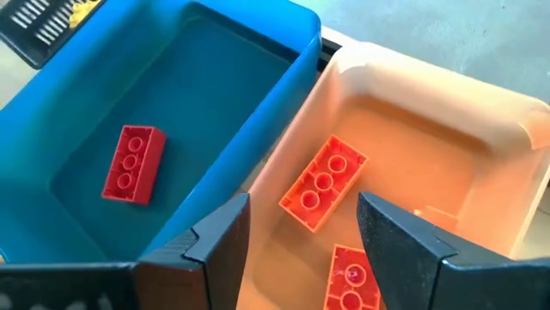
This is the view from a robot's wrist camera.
Q: how much do i slide the jaws over and up or down so they're lined up on the orange bin at (447, 112)
I need it in cm. A rough figure will do.
A: right: 11 cm, up: 2 cm
Q: How far does the TCP still need to travel forward to reach the level of the orange bin at (447, 112)? I need it in cm. A rough figure will do.
A: around 10 cm
